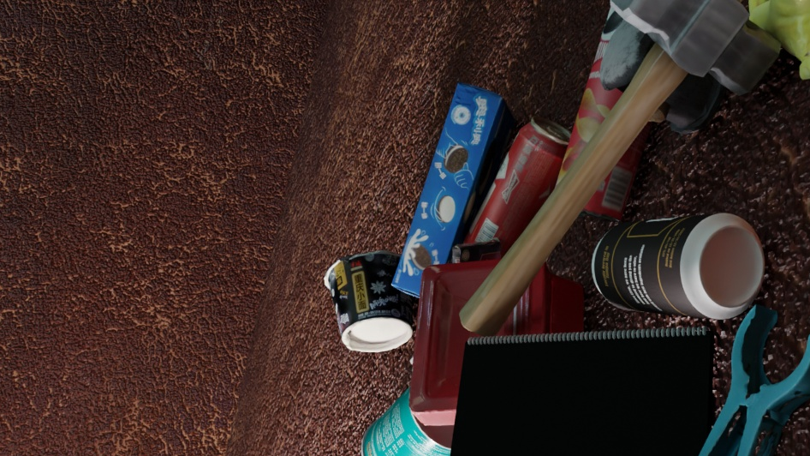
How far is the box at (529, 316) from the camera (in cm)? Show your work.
Opposite edges: (415, 329), (582, 329)
Actual span ≈ 16.0 cm
Span in the image = 582 - 415 = 167 px
Focal length ≈ 790 px
Distance = focal length × actual span / span in the image = 790 × 16.0 / 167 = 75.7 cm
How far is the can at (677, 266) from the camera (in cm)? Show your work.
Opposite edges: (591, 265), (764, 265)
Actual span ≈ 12.7 cm
Span in the image = 764 - 591 = 173 px
Distance = focal length × actual span / span in the image = 790 × 12.7 / 173 = 58.0 cm
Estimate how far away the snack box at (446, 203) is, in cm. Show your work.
Opposite edges: (488, 90), (417, 297)
Actual span ≈ 26.2 cm
Span in the image = √((488 - 417)² + (297 - 90)²) = 219 px
Distance = focal length × actual span / span in the image = 790 × 26.2 / 219 = 94.5 cm
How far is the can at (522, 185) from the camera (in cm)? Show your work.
Opposite edges: (552, 121), (492, 240)
Actual span ≈ 14.7 cm
Span in the image = √((552 - 492)² + (240 - 121)²) = 133 px
Distance = focal length × actual span / span in the image = 790 × 14.7 / 133 = 87.3 cm
